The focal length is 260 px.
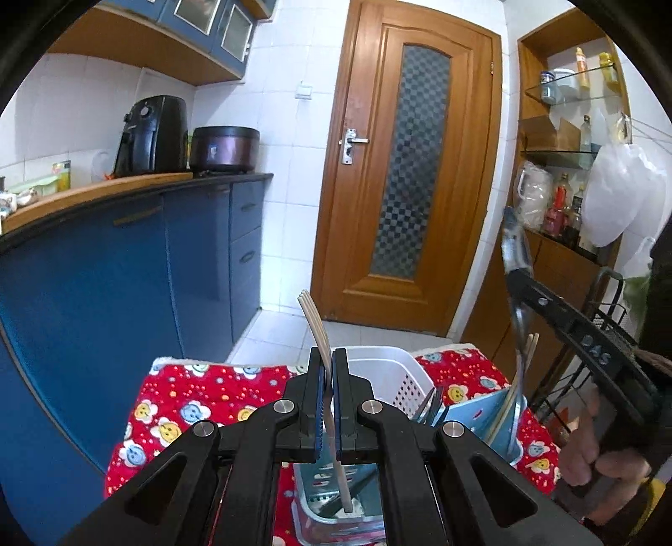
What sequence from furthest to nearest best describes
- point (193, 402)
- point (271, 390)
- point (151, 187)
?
1. point (151, 187)
2. point (271, 390)
3. point (193, 402)

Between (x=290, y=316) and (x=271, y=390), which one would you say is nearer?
(x=271, y=390)

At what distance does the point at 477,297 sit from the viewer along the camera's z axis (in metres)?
1.225

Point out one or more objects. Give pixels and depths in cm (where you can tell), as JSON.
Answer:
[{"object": "pale wooden fork", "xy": [313, 318]}, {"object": "wooden door", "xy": [412, 167], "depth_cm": 112.1}]

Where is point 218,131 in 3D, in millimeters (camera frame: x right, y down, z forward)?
(-450, -626, 833)

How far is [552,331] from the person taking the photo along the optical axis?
648mm

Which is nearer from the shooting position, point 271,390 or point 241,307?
point 271,390

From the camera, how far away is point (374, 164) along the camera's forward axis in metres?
1.123

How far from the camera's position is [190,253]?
0.678 m

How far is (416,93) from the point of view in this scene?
0.950 m

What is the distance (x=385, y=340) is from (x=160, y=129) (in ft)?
4.676

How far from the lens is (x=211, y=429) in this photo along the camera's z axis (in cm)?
6.6

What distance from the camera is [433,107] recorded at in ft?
3.195

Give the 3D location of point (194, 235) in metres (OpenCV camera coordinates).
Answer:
(-0.403, -0.154, 0.683)

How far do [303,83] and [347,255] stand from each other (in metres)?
0.938

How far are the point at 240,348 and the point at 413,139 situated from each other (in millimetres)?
1323

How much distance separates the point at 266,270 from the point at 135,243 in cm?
99.6

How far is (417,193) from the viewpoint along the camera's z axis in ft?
3.858
